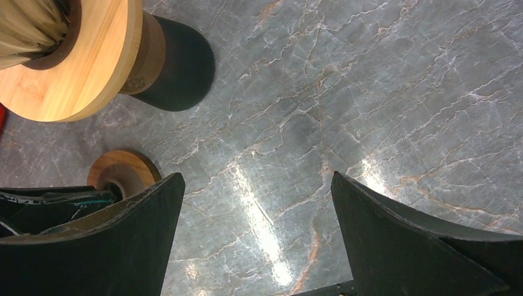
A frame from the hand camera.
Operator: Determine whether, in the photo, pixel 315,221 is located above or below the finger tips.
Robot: below
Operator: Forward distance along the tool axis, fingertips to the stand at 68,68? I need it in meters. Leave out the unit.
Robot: 0.047
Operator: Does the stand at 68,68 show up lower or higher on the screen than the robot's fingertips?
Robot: higher
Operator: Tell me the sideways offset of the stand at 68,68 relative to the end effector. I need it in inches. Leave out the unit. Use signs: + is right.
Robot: -4.1
